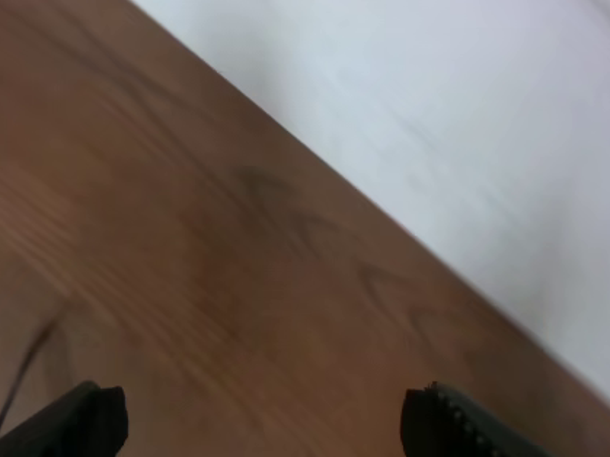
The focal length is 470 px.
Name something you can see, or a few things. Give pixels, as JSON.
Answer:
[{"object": "thin black cable", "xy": [31, 352]}]

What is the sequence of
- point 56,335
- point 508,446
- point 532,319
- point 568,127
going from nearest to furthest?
1. point 508,446
2. point 56,335
3. point 568,127
4. point 532,319

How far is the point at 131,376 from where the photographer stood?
0.465m

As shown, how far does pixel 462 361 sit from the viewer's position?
0.677 m

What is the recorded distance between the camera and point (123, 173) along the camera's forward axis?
0.531m

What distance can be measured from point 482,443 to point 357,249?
583 mm

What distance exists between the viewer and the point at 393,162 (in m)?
0.623

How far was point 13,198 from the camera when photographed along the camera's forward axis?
0.466 m

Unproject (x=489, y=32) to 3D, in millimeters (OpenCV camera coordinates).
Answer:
(170, -181, 456)

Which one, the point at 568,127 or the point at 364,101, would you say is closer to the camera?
the point at 568,127

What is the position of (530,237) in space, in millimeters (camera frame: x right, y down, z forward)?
(282, 12, 615)

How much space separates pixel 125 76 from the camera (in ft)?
1.886

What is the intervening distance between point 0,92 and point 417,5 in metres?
0.447

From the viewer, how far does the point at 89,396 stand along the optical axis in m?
0.083

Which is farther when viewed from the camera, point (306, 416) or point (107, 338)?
point (306, 416)

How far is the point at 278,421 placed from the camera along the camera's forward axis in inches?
20.61

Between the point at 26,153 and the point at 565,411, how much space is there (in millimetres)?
823

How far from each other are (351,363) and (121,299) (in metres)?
0.289
